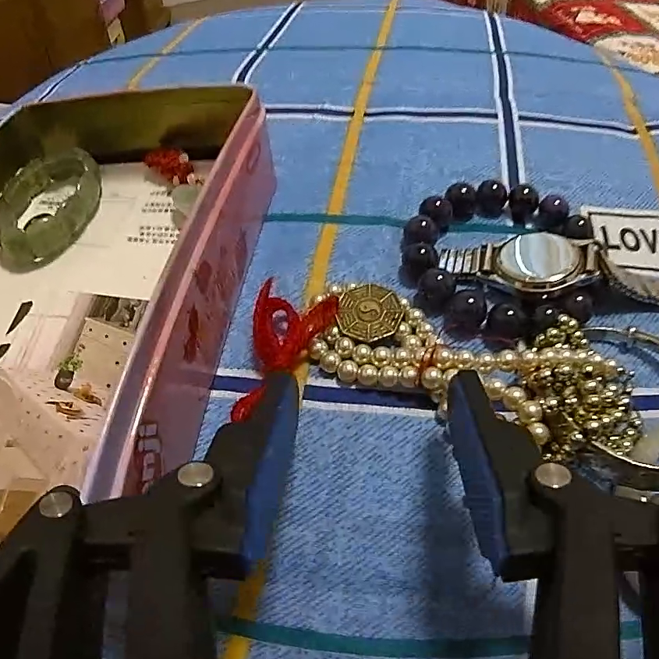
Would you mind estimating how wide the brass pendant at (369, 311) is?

0.022 m

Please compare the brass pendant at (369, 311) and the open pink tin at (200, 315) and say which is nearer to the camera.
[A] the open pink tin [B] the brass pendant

[A]

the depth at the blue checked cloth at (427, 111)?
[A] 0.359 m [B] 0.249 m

[B]

